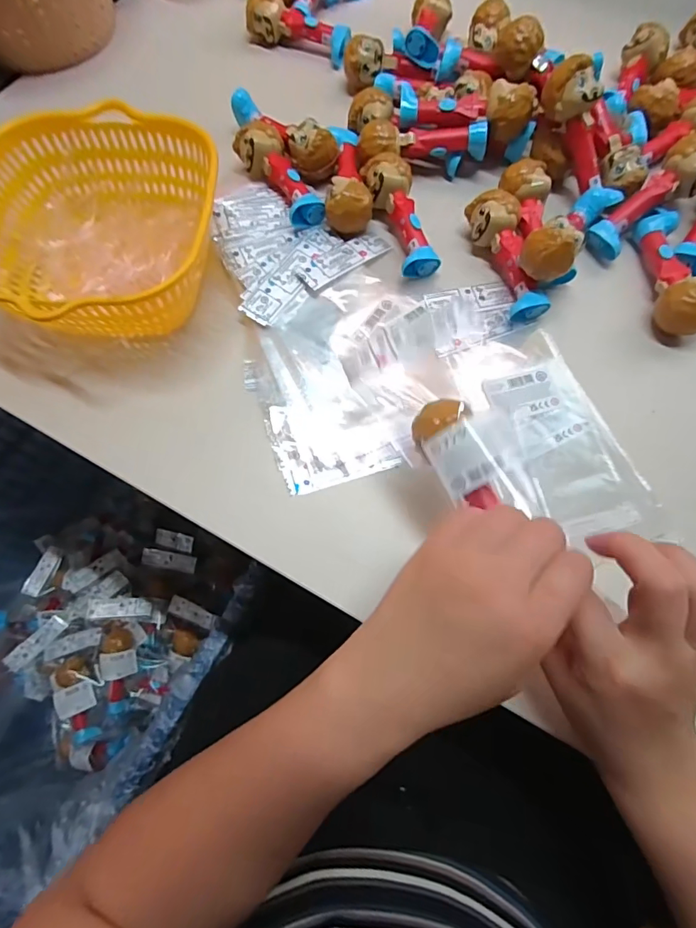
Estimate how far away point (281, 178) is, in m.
0.416
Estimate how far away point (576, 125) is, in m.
0.394
